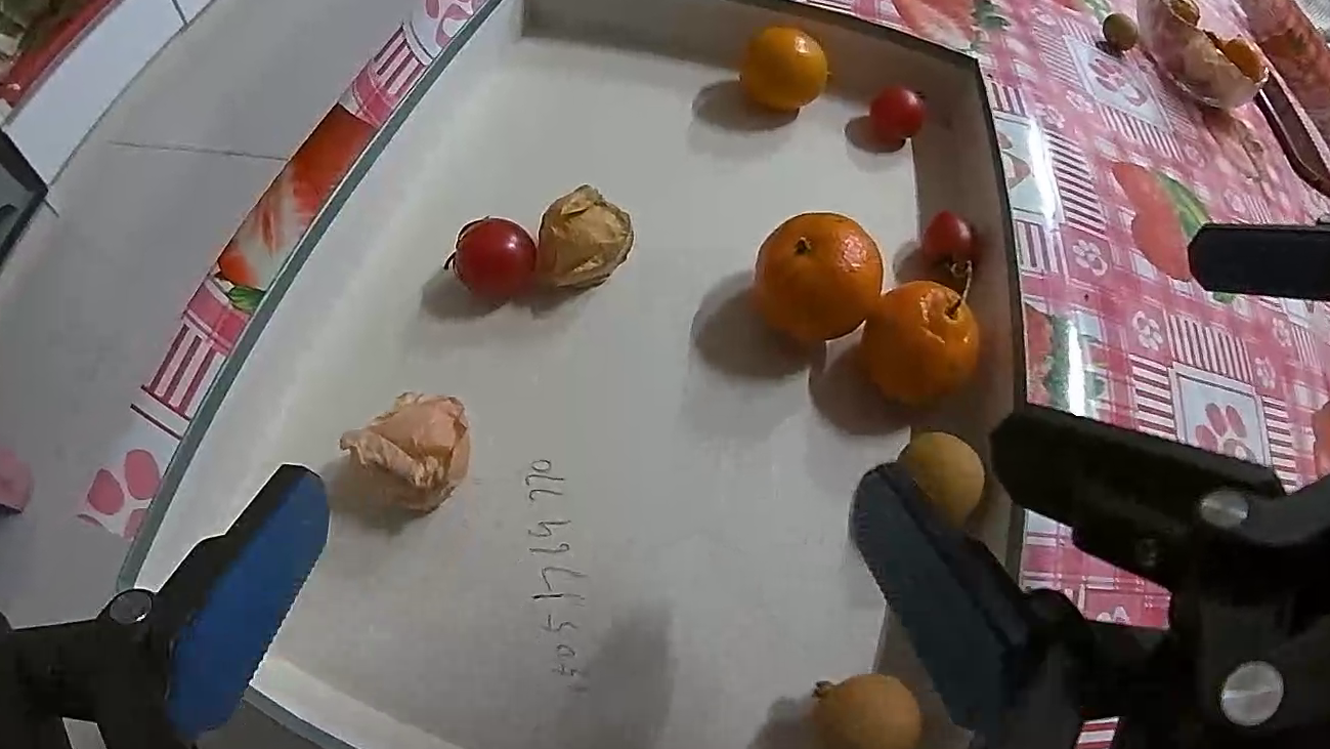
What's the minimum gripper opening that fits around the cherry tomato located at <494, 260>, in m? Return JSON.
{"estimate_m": 0.024}

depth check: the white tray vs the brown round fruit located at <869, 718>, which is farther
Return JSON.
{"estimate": "white tray"}

